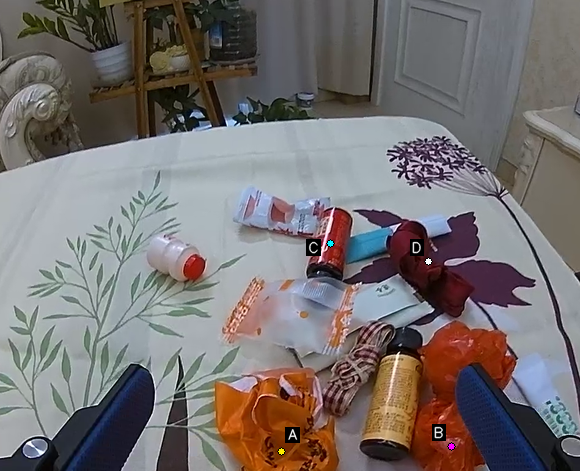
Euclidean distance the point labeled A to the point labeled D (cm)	15.0
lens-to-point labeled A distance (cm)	13.4
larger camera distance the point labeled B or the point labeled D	point labeled D
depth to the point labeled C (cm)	24.0
